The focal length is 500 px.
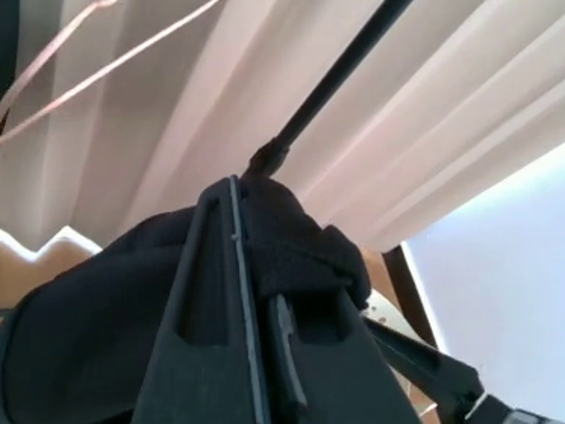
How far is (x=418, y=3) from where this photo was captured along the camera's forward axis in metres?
0.814

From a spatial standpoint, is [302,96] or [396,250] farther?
[396,250]

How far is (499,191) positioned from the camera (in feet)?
4.894

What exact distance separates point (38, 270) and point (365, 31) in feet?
3.442

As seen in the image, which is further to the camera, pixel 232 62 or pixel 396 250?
pixel 396 250

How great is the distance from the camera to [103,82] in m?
0.811

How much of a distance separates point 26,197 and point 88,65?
36.3cm

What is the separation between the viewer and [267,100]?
93.4 cm

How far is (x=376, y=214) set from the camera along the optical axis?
1524 mm

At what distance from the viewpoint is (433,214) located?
160.0cm

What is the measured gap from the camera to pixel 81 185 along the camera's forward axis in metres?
1.063

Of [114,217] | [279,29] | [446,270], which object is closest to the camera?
[279,29]

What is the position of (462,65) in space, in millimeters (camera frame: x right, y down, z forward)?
(323, -267, 962)

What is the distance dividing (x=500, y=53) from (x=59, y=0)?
765 millimetres

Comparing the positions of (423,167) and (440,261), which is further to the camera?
(440,261)

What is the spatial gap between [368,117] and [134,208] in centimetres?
53.6

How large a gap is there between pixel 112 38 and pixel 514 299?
124.0cm

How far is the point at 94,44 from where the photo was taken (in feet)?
2.336

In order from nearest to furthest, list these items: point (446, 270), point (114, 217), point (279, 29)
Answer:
point (279, 29) → point (114, 217) → point (446, 270)

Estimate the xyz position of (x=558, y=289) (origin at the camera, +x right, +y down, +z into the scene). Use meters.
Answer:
(0.683, 0.198, 1.349)

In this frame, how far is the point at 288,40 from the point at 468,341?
43.93 inches

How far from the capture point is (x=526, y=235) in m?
1.423

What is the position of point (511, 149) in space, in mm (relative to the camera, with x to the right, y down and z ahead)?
(569, -158, 1348)
